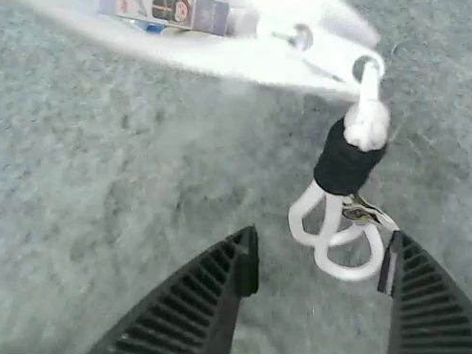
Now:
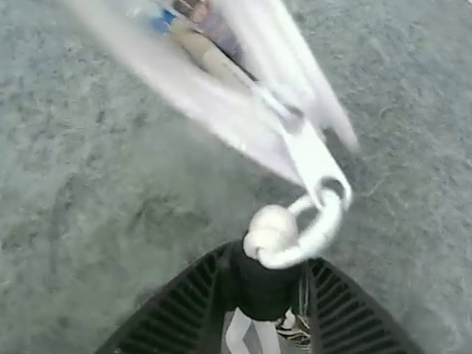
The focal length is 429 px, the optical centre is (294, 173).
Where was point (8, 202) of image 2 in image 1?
[65, 218]
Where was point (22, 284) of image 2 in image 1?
[94, 287]
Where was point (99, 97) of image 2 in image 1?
[119, 103]
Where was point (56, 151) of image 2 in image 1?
[94, 162]
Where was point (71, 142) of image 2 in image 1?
[105, 151]
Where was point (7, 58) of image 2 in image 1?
[30, 86]
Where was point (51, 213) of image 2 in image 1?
[103, 220]
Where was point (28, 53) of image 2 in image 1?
[47, 77]
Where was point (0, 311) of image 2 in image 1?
[82, 313]
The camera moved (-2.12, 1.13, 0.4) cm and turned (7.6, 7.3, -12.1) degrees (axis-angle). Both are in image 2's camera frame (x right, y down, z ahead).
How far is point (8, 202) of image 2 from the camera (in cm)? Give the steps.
Match in image 1: (65, 218)
Lens distortion: small
Without the rotation = (65, 218) rotated by (-7.6, -7.3, 12.1) degrees = (-26, 222)
Shift in x = -26 − 8 = -34 px
Pixels from centre = -26 − 294 = -320 px
Depth = (focal length × move right − pixels from centre × move ahead) ÷ shift = (429 × (-2.12) − (-320) × 0.4) ÷ (-34) = (-909.48 − (-128)) ÷ (-34) = -781.48 ÷ (-34) = 23.0 cm
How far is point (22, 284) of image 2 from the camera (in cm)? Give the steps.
Match in image 1: (94, 287)
Lens distortion: small
Without the rotation = (94, 287) rotated by (-7.6, -7.3, 12.1) degrees = (-16, 305)
Shift in x = -16 − 22 = -38 px
Pixels from centre = -16 − 294 = -310 px
Depth = (focal length × move right − pixels from centre × move ahead) ÷ shift = (429 × (-2.12) − (-310) × 0.4) ÷ (-38) = (-909.48 − (-124)) ÷ (-38) = -785.48 ÷ (-38) = 20.7 cm
